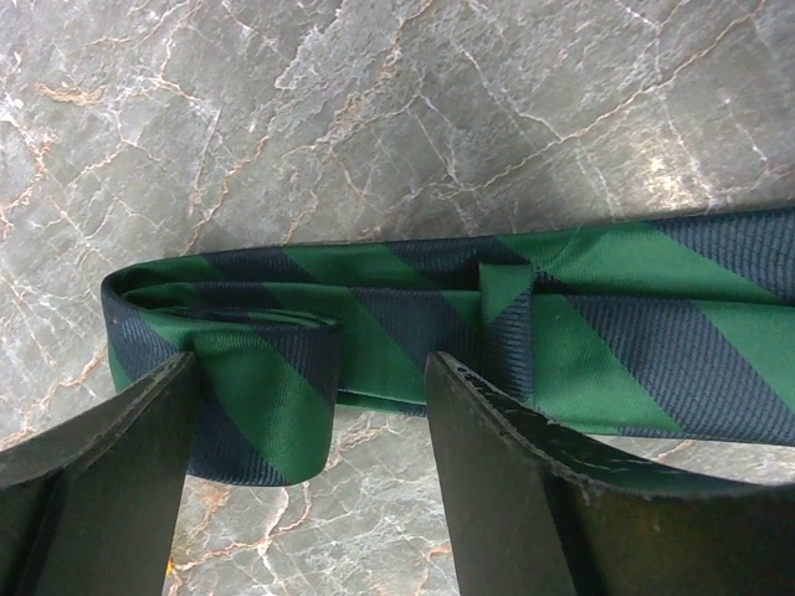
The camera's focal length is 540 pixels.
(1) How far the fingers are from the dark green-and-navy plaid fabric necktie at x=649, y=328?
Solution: 8.5 centimeters.
